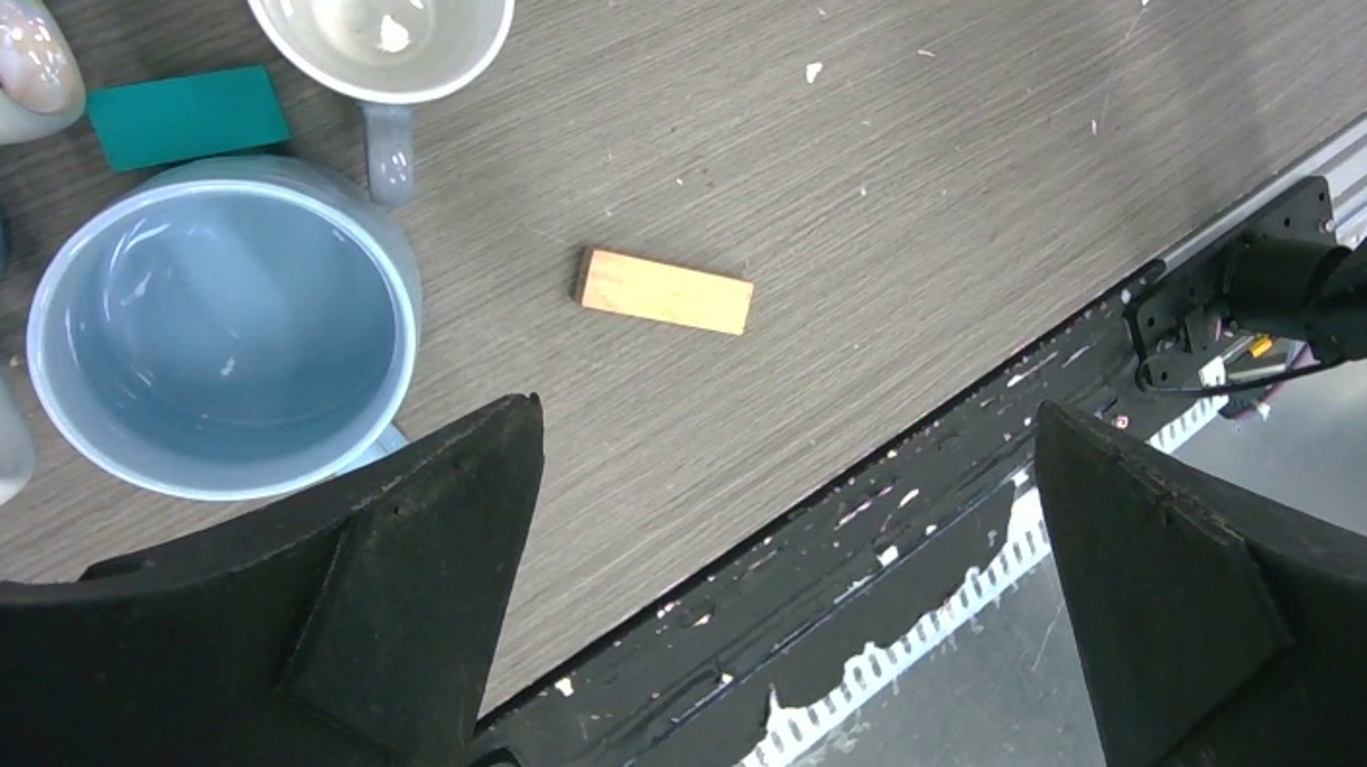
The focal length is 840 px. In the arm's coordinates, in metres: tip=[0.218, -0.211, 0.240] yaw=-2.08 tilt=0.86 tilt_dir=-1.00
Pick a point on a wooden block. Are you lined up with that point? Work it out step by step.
Wooden block: pixel (644, 288)
Where the gripper would land if lowered vertically: (532, 284)
Gap right in the picture ~ 0.043 m
Gap up in the picture ~ -0.003 m
Picture right, in the arm's axes = (cos(yaw), sin(yaw)) = (cos(-2.08), sin(-2.08)) = (-0.487, -0.873)
Picture up, in the arm's axes = (-sin(yaw), cos(yaw)) = (0.873, -0.487)
Move = gap right * picture right + gap up * picture up = 0.043 * (-0.487, -0.873) + (-0.003) * (0.873, -0.487) = (-0.024, -0.036) m
Target = tip + move = (0.218, -0.211) + (-0.024, -0.036) = (0.194, -0.247) m
Distance to move = sqrt((-0.024)**2 + (-0.036)**2) = 0.043 m
Lined up (within 0.02 m)? 0.043 >= 0.02, so no
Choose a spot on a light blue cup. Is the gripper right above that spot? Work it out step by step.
Light blue cup: pixel (223, 327)
Where the gripper would land if lowered vertically: (532, 284)
Gap right in the picture ~ -0.109 m
Gap up in the picture ~ -0.008 m
Picture right, in the arm's axes = (cos(yaw), sin(yaw)) = (cos(-2.08), sin(-2.08)) = (-0.487, -0.873)
Picture up, in the arm's axes = (-sin(yaw), cos(yaw)) = (0.873, -0.487)
Move = gap right * picture right + gap up * picture up = -0.109 * (-0.487, -0.873) + (-0.008) * (0.873, -0.487) = (0.046, 0.099) m
Target = tip + move = (0.218, -0.211) + (0.046, 0.099) = (0.264, -0.112) m
Distance to move = sqrt(0.046**2 + 0.099**2) = 0.109 m
Lined up (within 0.02 m)? 0.109 >= 0.02, so no
